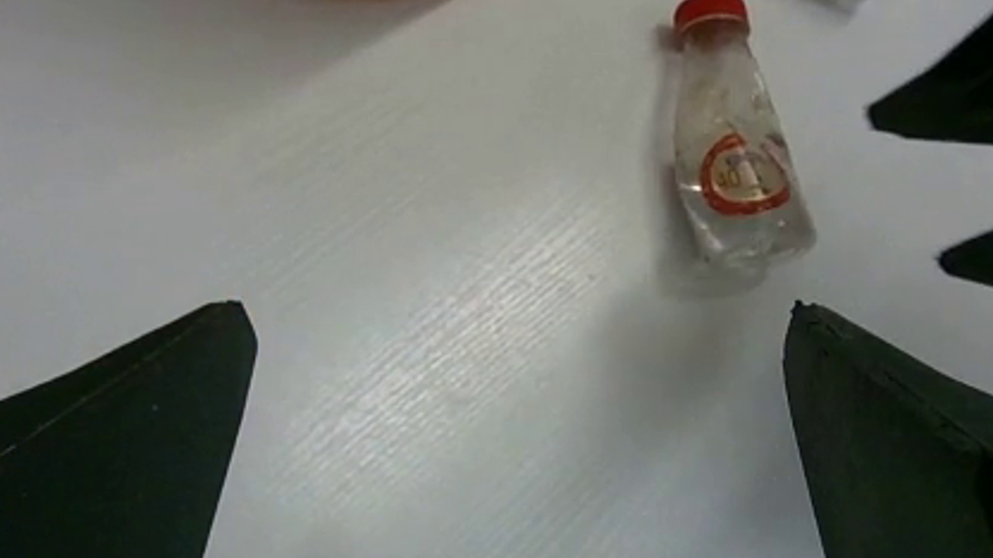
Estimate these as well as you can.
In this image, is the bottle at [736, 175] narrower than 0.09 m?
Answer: yes
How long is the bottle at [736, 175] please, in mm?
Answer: About 148 mm, I think.
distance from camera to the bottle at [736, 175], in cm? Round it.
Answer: Approximately 45 cm.
